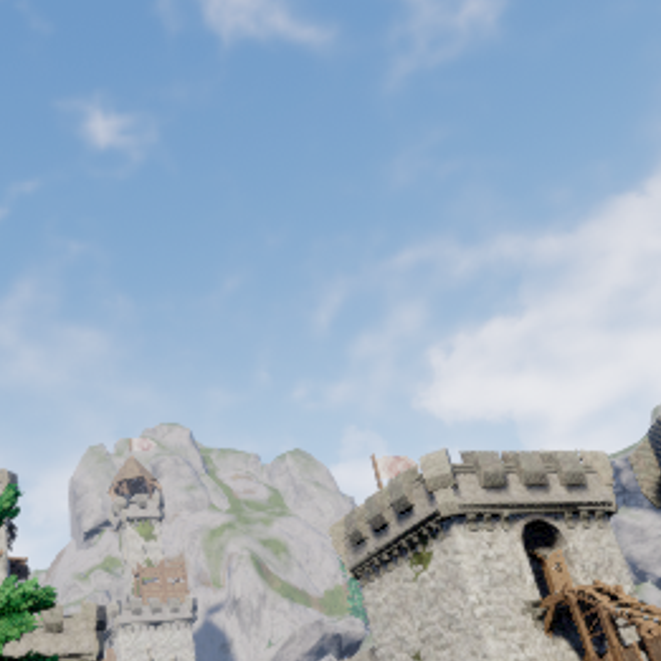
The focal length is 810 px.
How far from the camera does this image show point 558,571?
1694 inches

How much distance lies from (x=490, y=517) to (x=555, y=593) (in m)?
4.57

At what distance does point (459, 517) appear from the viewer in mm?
40732

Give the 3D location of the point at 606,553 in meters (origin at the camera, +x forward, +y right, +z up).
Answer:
(43.64, 13.76, -11.79)

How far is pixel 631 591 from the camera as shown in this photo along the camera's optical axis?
141 ft

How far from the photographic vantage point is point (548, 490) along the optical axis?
143 feet

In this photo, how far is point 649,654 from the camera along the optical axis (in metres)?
32.7

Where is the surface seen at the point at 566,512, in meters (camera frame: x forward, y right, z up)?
(43.64, 11.73, -9.74)

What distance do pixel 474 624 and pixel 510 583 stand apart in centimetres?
283

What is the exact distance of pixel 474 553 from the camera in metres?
39.9

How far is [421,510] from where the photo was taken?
137 ft

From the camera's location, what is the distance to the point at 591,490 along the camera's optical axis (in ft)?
148

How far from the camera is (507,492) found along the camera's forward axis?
4235cm

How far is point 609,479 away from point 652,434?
2226cm

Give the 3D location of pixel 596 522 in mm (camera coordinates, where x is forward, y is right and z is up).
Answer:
(44524, 13471, -10425)
